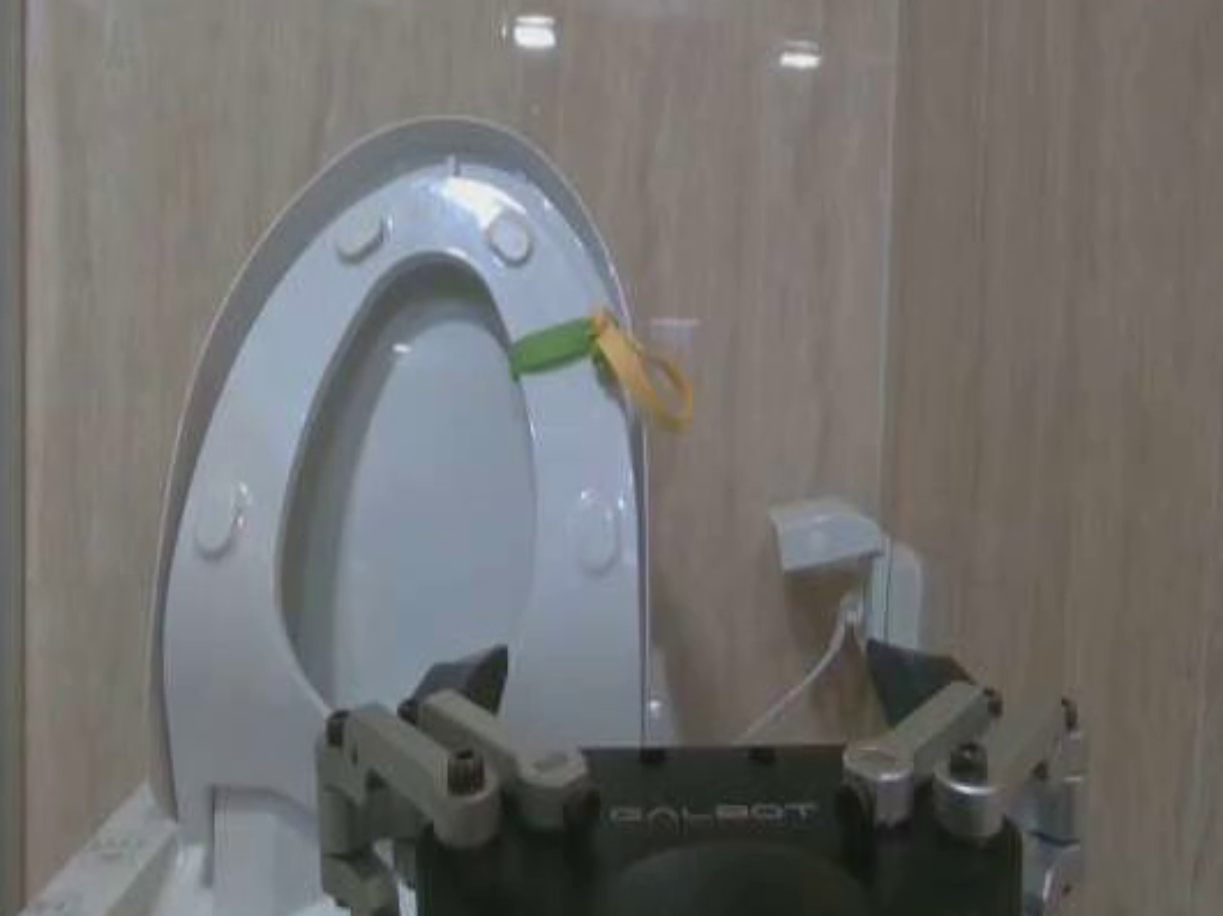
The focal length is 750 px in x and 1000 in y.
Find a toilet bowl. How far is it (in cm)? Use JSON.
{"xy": [391, 506], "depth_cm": 64.6}
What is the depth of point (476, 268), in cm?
63.9
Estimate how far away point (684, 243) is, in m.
0.91
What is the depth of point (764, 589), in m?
0.89
